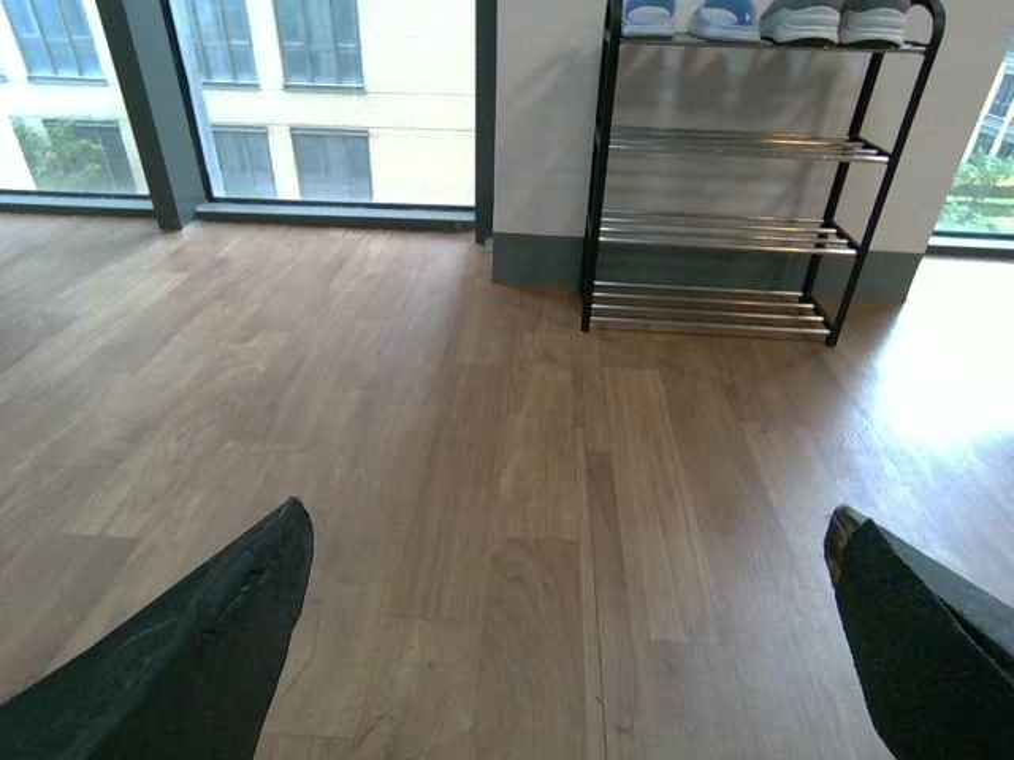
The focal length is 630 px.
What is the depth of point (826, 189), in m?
1.249
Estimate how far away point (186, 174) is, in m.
1.726
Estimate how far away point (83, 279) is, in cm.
143.6
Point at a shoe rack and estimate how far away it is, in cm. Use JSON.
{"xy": [610, 304], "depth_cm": 130.7}
